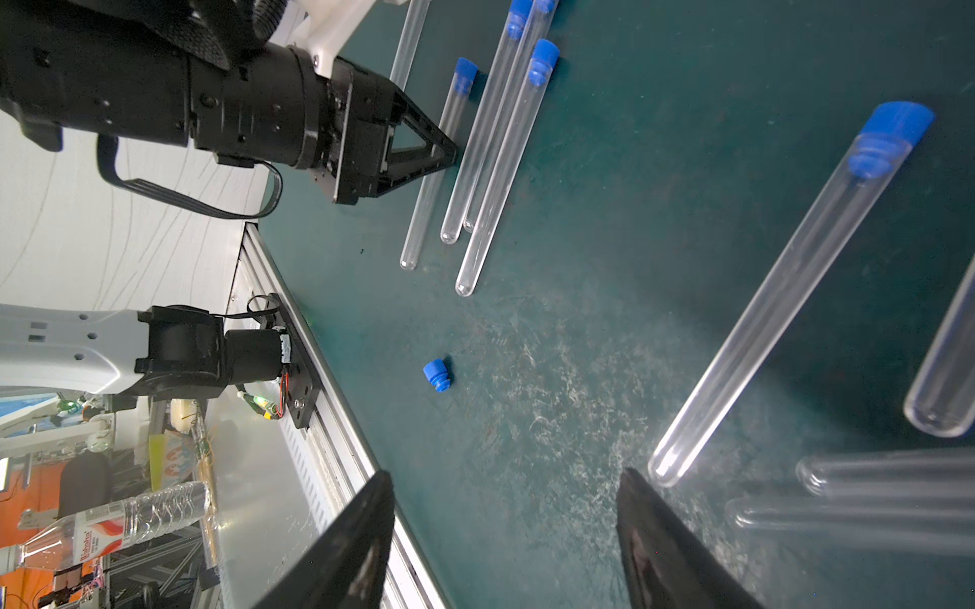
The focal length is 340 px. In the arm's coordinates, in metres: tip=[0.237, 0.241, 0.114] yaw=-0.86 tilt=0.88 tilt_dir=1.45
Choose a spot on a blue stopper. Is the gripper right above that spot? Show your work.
Blue stopper: pixel (434, 371)
Going straight down, the gripper lands at: (630, 428)
Error right in the picture ≈ -0.138 m
Error up in the picture ≈ 0.022 m
Picture right, in the arm's axes = (cos(yaw), sin(yaw)) = (cos(-0.86), sin(-0.86)) = (0.652, -0.758)
Picture up, in the arm's axes = (-sin(yaw), cos(yaw)) = (0.758, 0.652)
Move = error right * picture right + error up * picture up = -0.138 * (0.652, -0.758) + 0.022 * (0.758, 0.652) = (-0.073, 0.119) m
Target = tip + move = (0.237, 0.241) + (-0.073, 0.119) = (0.164, 0.360) m
Distance to move = sqrt((-0.073)^2 + 0.119^2) = 0.140 m
Lined up (within 0.02 m)? 0.140 >= 0.02, so no
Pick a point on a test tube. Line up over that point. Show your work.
Test tube: pixel (895, 128)
Going straight down, the gripper lands at: (630, 428)
Error right in the picture ≈ 0.100 m
Error up in the picture ≈ 0.110 m
Picture right, in the arm's axes = (cos(yaw), sin(yaw)) = (cos(-0.86), sin(-0.86)) = (0.652, -0.758)
Picture up, in the arm's axes = (-sin(yaw), cos(yaw)) = (0.758, 0.652)
Move = error right * picture right + error up * picture up = 0.100 * (0.652, -0.758) + 0.110 * (0.758, 0.652) = (0.149, -0.004) m
Target = tip + move = (0.237, 0.241) + (0.149, -0.004) = (0.386, 0.237) m
Distance to move = sqrt(0.149^2 + (-0.004)^2) = 0.149 m
Lined up before the move (within 0.02 m)? 0.149 >= 0.02, so no
